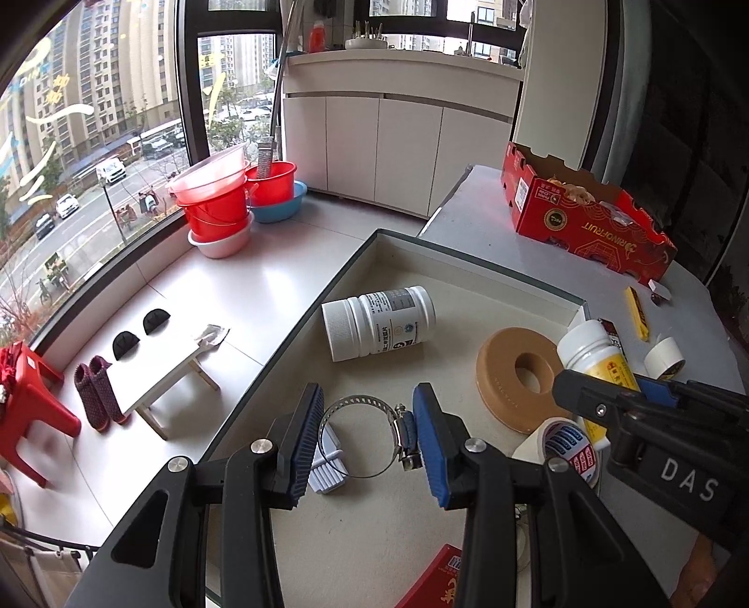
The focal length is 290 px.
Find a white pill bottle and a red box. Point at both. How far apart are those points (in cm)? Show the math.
White pill bottle: at (380, 322), depth ~ 17.5 cm
Red box: at (591, 231), depth ~ 29.0 cm
Difference across the image ~ 32.0 cm
Depth difference = 29.0 - 17.5 = 11.5 cm
Straight-line distance = sqrt(difference across the image**2 + depth difference**2) = sqrt(32.0**2 + 11.5**2) = 34.0 cm
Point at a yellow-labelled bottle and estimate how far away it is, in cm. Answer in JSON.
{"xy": [586, 349], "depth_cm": 11.1}
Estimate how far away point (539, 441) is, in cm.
12.3
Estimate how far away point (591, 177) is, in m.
0.397
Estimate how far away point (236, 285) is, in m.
1.037
